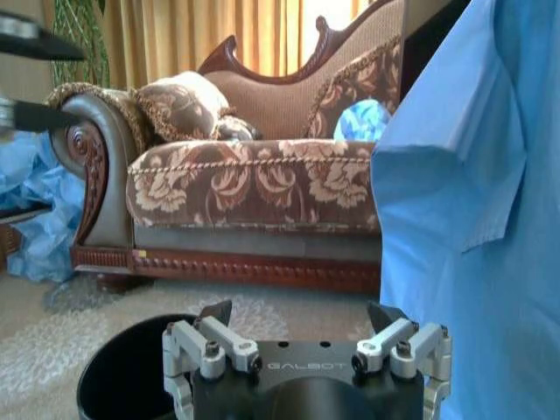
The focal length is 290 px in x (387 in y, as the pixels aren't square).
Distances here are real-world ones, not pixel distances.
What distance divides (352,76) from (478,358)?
1413mm

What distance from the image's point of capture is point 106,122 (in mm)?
1022

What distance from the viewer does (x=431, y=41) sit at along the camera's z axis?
497mm

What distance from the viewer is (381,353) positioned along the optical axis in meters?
0.13

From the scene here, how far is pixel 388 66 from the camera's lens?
58.04 inches

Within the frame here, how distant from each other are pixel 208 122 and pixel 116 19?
194.9 centimetres

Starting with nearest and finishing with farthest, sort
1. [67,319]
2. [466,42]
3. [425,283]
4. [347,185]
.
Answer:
[466,42]
[425,283]
[347,185]
[67,319]

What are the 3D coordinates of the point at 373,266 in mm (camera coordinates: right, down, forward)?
(326, 137, 1028)

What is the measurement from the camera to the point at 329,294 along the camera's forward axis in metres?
1.16

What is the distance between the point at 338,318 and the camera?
1.03 m

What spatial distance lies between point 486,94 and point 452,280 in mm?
149

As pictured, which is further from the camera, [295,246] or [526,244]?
[295,246]

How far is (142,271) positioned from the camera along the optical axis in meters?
1.10

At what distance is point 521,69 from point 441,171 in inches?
3.67

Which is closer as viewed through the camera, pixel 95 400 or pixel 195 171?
pixel 95 400

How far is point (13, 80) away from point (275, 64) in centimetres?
201.2

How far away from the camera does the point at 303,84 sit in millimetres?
1789

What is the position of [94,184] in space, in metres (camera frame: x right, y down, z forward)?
(-0.704, -0.089, 1.055)

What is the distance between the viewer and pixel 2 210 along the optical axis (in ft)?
4.29

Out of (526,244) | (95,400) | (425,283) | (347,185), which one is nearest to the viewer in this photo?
(526,244)

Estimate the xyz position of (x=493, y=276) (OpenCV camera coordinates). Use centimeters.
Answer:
(17.3, 3.8, 23.3)

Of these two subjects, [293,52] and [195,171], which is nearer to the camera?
[195,171]

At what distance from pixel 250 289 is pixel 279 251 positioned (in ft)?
0.76
